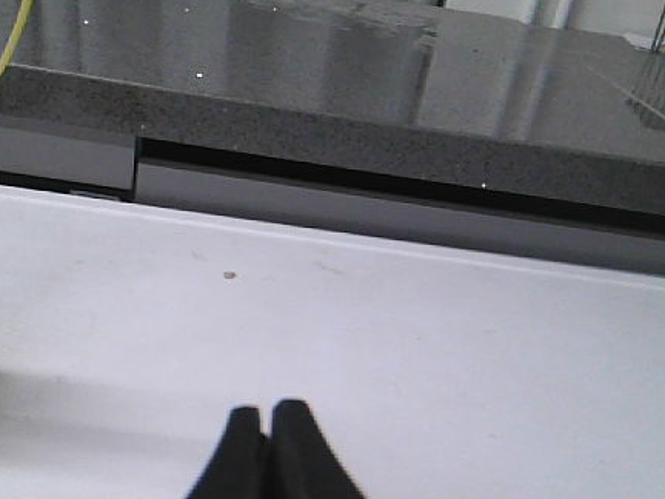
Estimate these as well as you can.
Farther one, pixel (x=517, y=22) or pixel (x=257, y=176)? Answer in JSON.
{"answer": "pixel (x=517, y=22)"}
Could you work out the distance between pixel (x=257, y=176) and pixel (x=633, y=250), in cm? Answer in JSON.
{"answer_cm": 30.4}
Depth estimate for pixel (x=633, y=250), please. [cm] Answer in JSON.
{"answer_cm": 62.9}
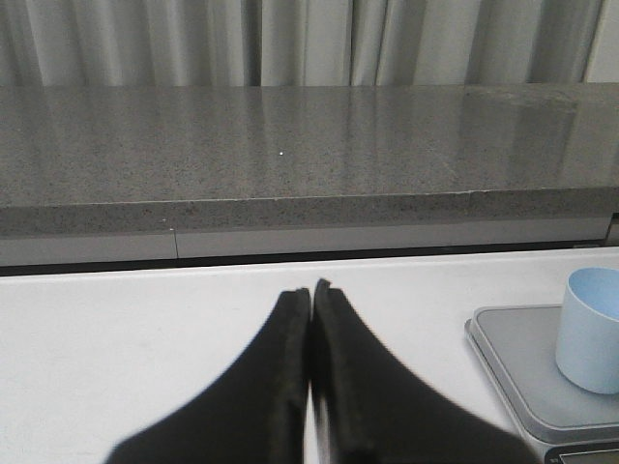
Farther one, pixel (x=270, y=145) or pixel (x=111, y=269)? Answer in JSON.
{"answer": "pixel (x=270, y=145)"}
Could you work out the distance between pixel (x=467, y=402) and pixel (x=504, y=129), in cm? Answer in JSON.
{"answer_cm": 56.2}
Depth estimate for pixel (x=467, y=402), please. [cm] Answer in JSON.
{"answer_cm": 42.7}
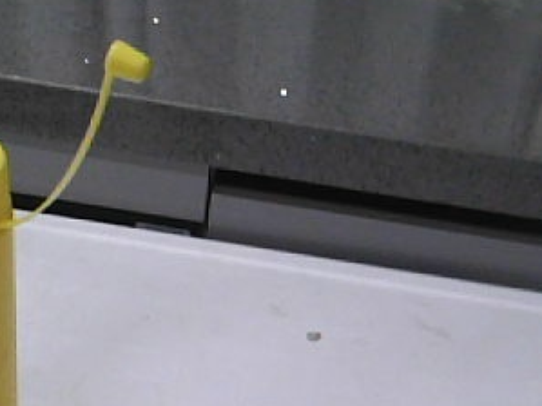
Farther one, pixel (x=78, y=203) or pixel (x=160, y=343)? Answer in JSON.
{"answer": "pixel (x=78, y=203)"}
Could you work out the distance between pixel (x=329, y=260) and pixel (x=486, y=202), in cm? Answer in JSON.
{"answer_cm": 10.9}
Depth estimate for pixel (x=136, y=40), please. [cm] Answer in JSON.
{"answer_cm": 65.4}
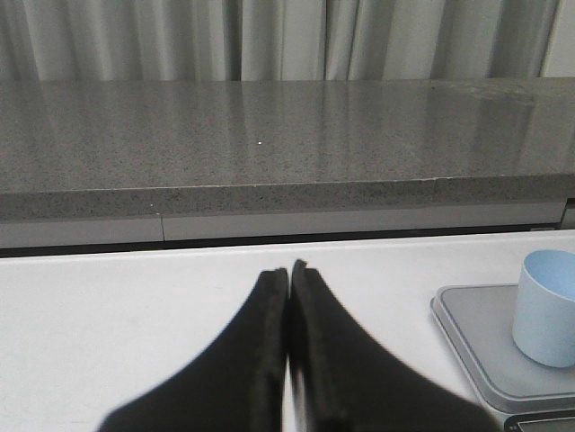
Farther one, pixel (x=257, y=395) or pixel (x=433, y=72)? Answer in JSON.
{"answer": "pixel (x=433, y=72)"}
Could you work out the distance between pixel (x=257, y=395) and pixel (x=433, y=72), in cm? Answer in JSON.
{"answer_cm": 126.1}
Depth estimate for pixel (x=492, y=93), please. [cm] Answer in JSON.
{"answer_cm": 105.1}
